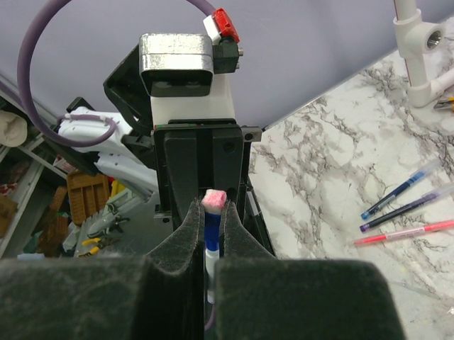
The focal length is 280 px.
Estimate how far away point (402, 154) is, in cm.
46.2
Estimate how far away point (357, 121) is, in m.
0.555
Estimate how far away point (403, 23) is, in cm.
38.8
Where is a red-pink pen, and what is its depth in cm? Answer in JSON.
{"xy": [442, 226], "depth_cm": 36.6}
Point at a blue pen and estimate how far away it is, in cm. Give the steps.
Pixel: (434, 164)
Endpoints: (361, 217), (439, 160)
Apparent size = sqrt((439 - 361)**2 + (217 - 160)**2) = 97 px
Real size ~ 14.8 cm
Distance = focal length * real size / apparent size = 280 * 14.8 / 97 = 42.7 cm
